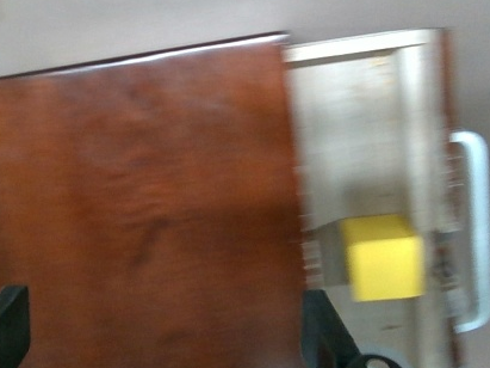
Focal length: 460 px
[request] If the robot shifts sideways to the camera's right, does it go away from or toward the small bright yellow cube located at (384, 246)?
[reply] Toward.
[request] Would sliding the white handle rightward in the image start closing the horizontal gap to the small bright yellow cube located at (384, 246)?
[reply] No.
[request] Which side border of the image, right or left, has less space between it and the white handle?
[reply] Right.
